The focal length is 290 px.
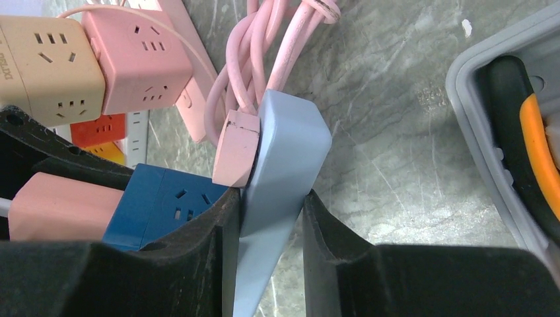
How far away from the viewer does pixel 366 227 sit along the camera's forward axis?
195 millimetres

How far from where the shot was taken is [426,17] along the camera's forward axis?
0.141 m

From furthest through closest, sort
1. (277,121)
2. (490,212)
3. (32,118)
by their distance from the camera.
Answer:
(32,118) → (490,212) → (277,121)

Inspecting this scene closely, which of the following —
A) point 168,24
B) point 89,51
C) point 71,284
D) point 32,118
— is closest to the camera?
point 71,284

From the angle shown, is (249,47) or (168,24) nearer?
(249,47)

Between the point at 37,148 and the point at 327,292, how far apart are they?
0.179 metres

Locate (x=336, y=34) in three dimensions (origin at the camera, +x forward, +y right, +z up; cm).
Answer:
(17.4, 3.1, 7.5)

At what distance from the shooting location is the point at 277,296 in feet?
0.926

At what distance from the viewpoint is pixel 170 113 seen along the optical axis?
1.075 ft

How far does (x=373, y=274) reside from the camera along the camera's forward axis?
0.140 ft

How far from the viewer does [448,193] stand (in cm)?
15.5

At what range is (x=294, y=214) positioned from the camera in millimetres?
138

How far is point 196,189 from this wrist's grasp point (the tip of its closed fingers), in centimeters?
4.8

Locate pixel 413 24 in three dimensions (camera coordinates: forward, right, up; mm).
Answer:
(146, 66, 68)

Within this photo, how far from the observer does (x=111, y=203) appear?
14.4 cm

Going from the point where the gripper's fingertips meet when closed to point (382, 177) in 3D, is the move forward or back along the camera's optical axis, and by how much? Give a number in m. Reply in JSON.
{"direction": "forward", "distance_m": 0.029}

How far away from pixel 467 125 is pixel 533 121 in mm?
21

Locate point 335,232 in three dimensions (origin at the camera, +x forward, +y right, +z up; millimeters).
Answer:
(86, 15, -23)

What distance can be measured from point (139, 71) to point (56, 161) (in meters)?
0.077

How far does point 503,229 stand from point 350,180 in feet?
0.282

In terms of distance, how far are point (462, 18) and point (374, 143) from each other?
76mm

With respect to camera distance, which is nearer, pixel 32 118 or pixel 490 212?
pixel 490 212

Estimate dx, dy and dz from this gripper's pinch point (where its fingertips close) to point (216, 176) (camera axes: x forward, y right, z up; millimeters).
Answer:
(-20, -25, 10)

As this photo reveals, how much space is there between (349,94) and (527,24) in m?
0.091

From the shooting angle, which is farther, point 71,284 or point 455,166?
point 455,166

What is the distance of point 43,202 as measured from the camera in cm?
13.5

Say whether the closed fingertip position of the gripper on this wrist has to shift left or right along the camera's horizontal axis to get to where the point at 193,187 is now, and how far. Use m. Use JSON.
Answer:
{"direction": "left", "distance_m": 0.047}
